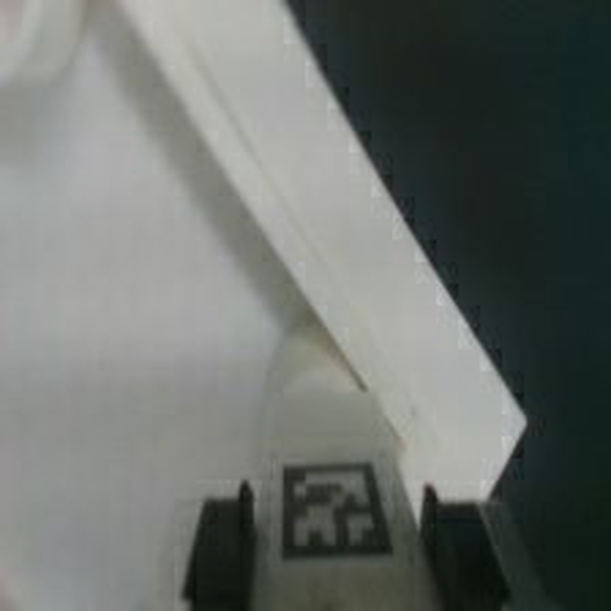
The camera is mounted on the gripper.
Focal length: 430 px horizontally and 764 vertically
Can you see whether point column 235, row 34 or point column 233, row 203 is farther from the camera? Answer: Point column 233, row 203
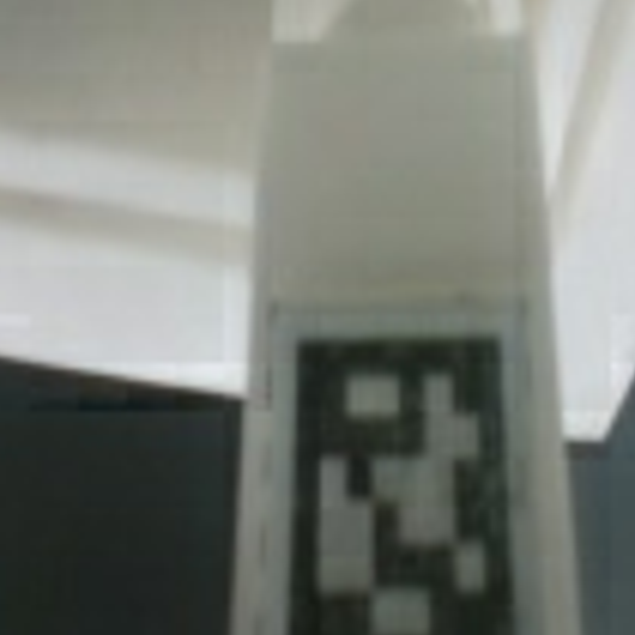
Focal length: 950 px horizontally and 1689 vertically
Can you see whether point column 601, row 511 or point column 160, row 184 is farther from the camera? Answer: Point column 601, row 511
